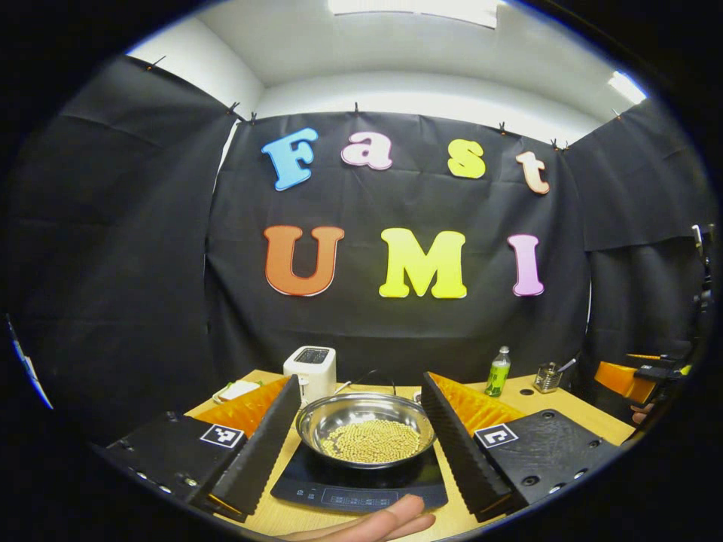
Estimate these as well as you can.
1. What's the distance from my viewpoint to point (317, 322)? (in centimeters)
81.3 cm
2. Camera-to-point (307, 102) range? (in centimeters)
93.1 cm
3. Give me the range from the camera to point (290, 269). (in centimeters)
83.3 cm
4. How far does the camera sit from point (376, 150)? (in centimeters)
86.8 cm
